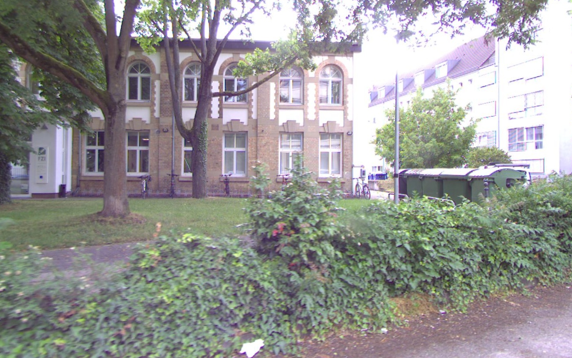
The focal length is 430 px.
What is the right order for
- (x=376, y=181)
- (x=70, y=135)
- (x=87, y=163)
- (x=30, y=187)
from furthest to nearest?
(x=376, y=181)
(x=87, y=163)
(x=70, y=135)
(x=30, y=187)

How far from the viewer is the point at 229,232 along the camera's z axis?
26.1ft

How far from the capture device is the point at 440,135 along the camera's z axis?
3678cm

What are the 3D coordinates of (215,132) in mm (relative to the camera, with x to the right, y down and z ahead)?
(-3633, -2316, 21742)

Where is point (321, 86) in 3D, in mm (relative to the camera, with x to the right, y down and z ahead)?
(2205, -5687, 27687)

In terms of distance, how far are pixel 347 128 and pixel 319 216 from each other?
1933 centimetres

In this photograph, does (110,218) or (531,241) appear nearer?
(531,241)

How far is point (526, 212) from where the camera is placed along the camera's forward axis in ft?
20.2

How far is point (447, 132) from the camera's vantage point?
3574cm

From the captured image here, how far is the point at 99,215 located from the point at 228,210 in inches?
142

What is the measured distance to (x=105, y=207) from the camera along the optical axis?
28.7 feet

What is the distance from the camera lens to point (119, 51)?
8585mm

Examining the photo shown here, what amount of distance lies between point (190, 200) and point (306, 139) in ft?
32.2

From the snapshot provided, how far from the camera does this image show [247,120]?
2200 cm

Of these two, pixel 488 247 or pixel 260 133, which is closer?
pixel 488 247

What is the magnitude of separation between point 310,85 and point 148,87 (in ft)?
27.5

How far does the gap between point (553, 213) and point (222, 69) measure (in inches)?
713

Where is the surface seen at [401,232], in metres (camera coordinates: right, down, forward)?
(1.13, 0.51, 4.42)

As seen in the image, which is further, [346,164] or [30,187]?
[346,164]

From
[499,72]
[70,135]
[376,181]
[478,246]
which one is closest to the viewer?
[478,246]

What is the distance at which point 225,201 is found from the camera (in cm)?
1405

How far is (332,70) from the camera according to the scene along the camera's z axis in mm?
23254

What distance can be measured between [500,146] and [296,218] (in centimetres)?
4849
